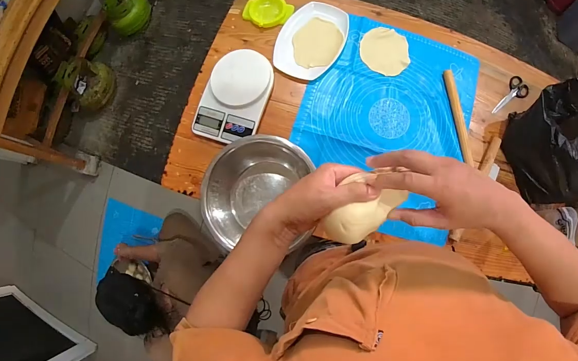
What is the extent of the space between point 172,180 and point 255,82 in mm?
288

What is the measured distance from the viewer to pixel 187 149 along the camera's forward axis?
693 millimetres

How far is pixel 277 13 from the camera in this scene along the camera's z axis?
701 millimetres

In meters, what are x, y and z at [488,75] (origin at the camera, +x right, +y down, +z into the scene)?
(0.498, -0.271, 0.655)

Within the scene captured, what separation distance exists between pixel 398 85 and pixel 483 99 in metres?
0.227

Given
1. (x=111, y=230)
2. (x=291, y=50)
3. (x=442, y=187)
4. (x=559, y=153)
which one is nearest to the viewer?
(x=442, y=187)

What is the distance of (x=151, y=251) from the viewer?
3.894 ft

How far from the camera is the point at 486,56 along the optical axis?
2.162 feet

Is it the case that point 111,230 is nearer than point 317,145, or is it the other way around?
point 317,145

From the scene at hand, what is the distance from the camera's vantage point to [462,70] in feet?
2.167

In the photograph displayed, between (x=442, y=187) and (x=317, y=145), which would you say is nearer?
(x=442, y=187)

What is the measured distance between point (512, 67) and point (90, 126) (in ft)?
6.240

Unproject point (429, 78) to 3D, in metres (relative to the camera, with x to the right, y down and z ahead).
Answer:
(0.325, -0.242, 0.663)

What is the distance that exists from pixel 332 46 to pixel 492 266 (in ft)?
2.137

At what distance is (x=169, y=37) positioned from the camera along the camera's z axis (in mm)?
1527

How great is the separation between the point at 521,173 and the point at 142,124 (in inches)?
63.38

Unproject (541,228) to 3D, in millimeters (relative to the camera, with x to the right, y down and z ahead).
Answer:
(290, 61, 280)

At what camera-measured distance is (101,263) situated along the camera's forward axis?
1476 mm

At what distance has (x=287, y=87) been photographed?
69.4 centimetres

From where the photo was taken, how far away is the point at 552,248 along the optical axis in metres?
0.268

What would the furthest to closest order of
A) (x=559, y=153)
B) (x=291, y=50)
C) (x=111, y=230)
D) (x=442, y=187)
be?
1. (x=111, y=230)
2. (x=291, y=50)
3. (x=559, y=153)
4. (x=442, y=187)

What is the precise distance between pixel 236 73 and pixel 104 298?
0.761m

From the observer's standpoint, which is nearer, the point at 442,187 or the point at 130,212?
the point at 442,187
